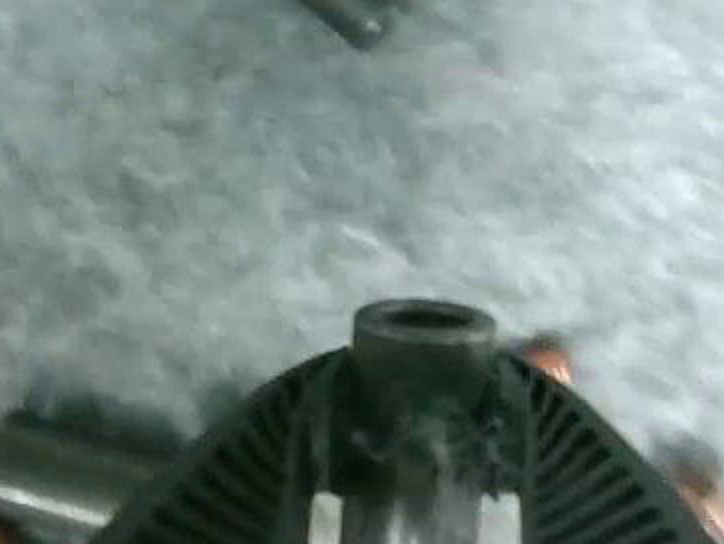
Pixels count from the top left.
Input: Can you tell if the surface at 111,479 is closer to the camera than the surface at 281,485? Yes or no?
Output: No
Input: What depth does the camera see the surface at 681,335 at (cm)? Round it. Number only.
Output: 19
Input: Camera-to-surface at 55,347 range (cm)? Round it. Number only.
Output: 18
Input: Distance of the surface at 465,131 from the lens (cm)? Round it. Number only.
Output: 19
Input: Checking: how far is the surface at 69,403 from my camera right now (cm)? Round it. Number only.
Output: 18
